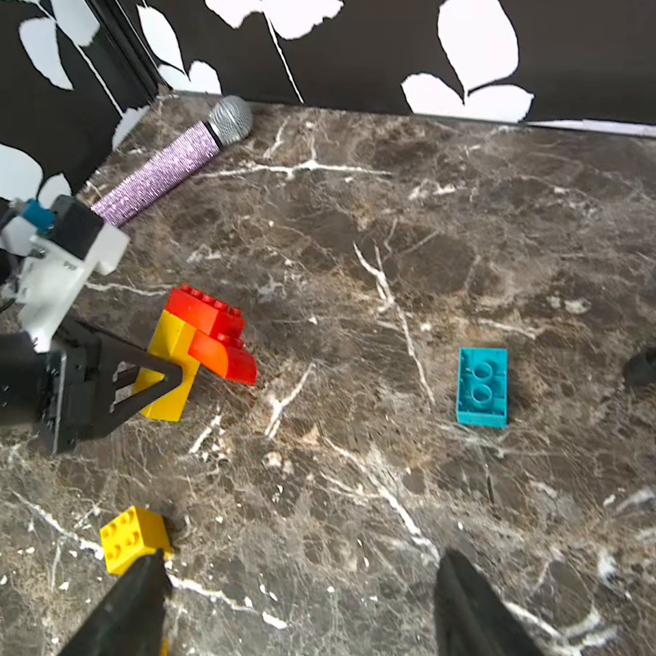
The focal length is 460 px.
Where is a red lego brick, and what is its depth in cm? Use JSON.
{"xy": [222, 353], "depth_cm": 34.1}
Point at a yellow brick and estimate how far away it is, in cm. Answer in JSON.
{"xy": [135, 533], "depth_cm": 33.7}
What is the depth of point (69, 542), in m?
0.40
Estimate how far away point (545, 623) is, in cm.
26.5
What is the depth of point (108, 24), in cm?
69.1
